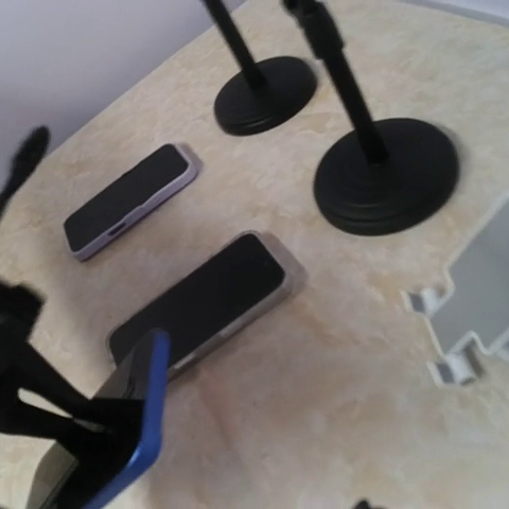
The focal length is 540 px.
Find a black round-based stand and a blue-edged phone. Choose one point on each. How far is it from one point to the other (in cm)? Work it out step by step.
Black round-based stand: pixel (245, 110), depth ≈ 53.0 cm
Blue-edged phone: pixel (66, 483), depth ≈ 23.5 cm
Offset across the image ≈ 26.9 cm
Depth offset = 53.0 - 23.5 = 29.5 cm
Total distance = sqrt(offset across the image^2 + depth offset^2) = sqrt(26.9^2 + 29.5^2) = 39.9 cm
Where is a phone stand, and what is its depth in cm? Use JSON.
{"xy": [499, 306], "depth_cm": 25.8}
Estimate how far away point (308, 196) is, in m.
0.435
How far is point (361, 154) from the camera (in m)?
0.403
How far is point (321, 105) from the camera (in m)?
0.503
